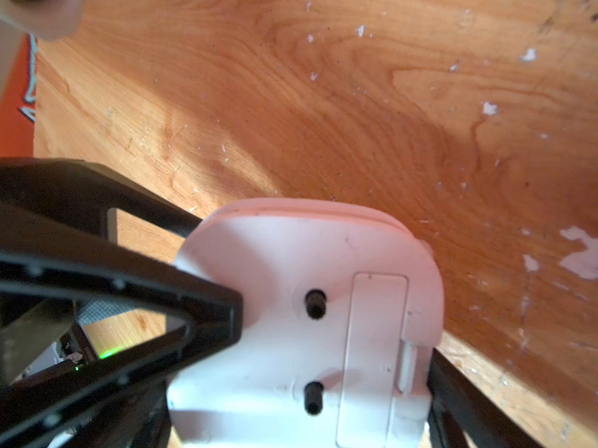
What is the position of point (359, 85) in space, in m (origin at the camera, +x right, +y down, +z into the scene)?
(0.029, -0.062, 0.119)

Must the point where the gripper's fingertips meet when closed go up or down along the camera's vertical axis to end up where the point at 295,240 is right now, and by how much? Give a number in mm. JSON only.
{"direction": "up", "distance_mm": 44}

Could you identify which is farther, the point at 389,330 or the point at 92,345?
the point at 92,345

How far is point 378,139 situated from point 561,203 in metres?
0.069

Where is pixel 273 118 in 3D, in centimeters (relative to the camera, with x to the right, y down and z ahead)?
(-1.5, -5.8, 14.7)

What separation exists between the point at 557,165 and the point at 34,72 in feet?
1.880

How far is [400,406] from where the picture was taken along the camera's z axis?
87 mm

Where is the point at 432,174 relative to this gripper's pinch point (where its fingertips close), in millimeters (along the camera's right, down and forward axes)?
(56, -69, 10)

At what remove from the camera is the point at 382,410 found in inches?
3.44

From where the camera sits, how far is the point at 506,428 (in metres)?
0.061

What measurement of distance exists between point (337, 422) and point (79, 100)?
38.4 centimetres

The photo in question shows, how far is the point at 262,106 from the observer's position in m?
0.150

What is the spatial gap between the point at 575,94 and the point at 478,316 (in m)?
0.080

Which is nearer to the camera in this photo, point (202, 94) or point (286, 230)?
point (286, 230)

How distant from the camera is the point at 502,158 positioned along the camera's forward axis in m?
0.094

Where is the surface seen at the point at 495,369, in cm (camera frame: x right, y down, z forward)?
(7.9, 5.4, 10.2)

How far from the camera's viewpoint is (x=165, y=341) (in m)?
0.074

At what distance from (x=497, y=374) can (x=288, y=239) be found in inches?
3.93

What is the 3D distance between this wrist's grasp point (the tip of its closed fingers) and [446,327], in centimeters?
6.5

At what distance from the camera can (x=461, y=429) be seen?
3.11 inches

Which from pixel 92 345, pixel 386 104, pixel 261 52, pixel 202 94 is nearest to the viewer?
pixel 386 104

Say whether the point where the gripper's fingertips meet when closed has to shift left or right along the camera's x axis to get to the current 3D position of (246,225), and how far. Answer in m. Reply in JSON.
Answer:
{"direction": "left", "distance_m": 0.018}

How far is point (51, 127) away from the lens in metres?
0.345

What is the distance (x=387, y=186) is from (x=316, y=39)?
8.0cm

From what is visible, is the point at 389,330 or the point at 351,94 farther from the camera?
the point at 351,94

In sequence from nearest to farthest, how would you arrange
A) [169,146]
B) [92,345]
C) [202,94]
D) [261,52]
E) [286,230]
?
[286,230] → [261,52] → [202,94] → [169,146] → [92,345]

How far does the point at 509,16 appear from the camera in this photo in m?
0.088
